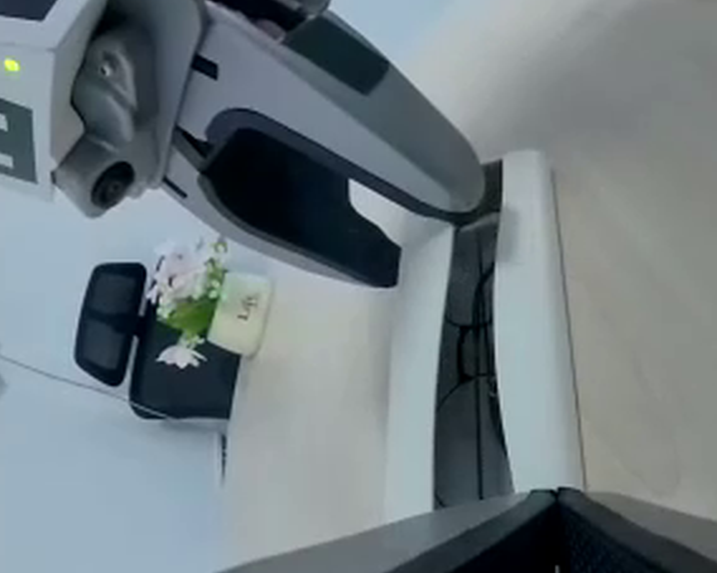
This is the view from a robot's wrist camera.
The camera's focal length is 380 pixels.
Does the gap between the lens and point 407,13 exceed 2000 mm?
No
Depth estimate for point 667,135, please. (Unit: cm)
10 cm
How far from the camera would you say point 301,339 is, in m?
0.43 m
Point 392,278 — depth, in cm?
18 cm
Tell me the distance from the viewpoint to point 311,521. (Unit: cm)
29 cm
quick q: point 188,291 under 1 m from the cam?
Yes
